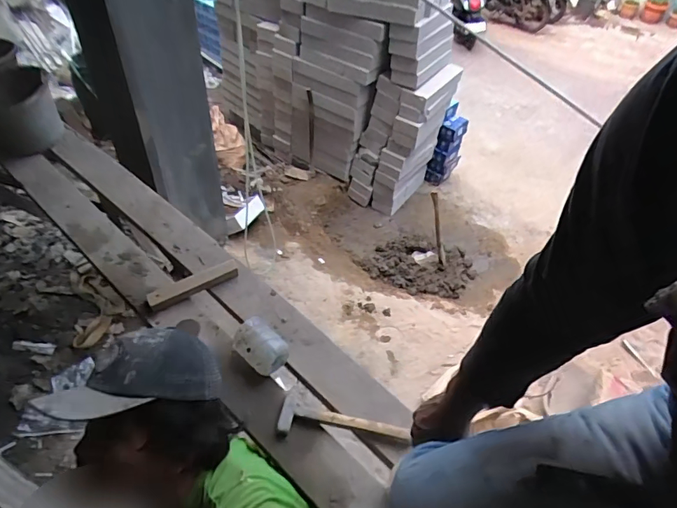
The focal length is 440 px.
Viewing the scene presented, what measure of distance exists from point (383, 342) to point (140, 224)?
1693 mm

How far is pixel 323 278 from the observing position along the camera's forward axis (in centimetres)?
284.6

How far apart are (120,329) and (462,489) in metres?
2.32

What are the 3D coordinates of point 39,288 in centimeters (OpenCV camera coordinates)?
(-159.0, 18.1, 235.8)

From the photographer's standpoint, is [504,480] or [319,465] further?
[319,465]

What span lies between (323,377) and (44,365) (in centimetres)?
185.7

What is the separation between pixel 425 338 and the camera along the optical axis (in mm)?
2669

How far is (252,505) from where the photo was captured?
0.69 meters

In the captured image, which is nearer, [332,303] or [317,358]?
[317,358]

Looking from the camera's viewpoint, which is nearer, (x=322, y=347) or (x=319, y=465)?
(x=319, y=465)

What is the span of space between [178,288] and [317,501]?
22.80 inches

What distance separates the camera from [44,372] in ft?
7.06

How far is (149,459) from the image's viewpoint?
63.7 cm

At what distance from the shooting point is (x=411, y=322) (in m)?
2.77

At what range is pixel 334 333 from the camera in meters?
2.56

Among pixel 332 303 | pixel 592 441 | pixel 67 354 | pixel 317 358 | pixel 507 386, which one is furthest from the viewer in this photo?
pixel 332 303

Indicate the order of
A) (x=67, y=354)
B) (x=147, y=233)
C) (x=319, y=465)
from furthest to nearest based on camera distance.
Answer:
1. (x=67, y=354)
2. (x=147, y=233)
3. (x=319, y=465)

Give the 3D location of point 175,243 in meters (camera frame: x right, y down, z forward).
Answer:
(-0.444, -0.029, 1.204)

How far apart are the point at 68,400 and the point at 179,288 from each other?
494 mm

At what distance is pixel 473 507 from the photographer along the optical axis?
1.416ft

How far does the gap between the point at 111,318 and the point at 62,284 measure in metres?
0.34

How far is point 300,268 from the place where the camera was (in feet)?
9.29

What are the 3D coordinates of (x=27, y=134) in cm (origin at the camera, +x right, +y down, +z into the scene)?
(-98.2, -37.8, 139.7)
